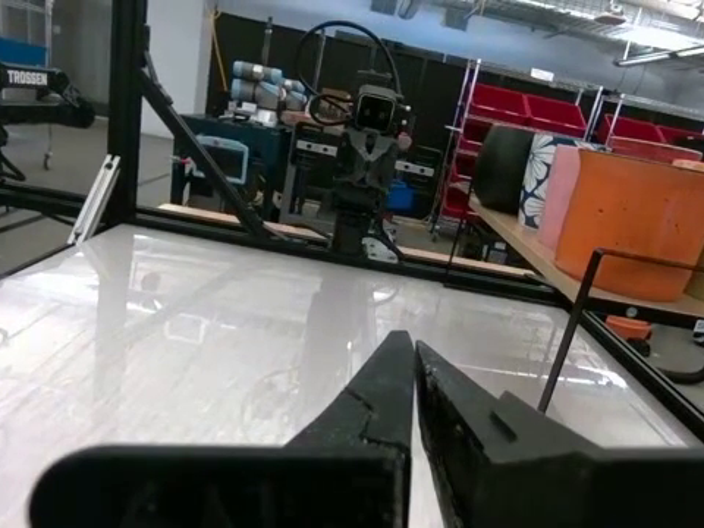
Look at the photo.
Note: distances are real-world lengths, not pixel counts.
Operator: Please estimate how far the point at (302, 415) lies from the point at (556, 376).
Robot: 200 millimeters
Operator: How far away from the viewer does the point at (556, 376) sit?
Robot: 357 millimeters
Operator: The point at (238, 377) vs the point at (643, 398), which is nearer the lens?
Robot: the point at (238, 377)
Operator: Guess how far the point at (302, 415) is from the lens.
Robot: 382 millimeters
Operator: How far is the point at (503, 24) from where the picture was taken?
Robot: 4744 millimeters
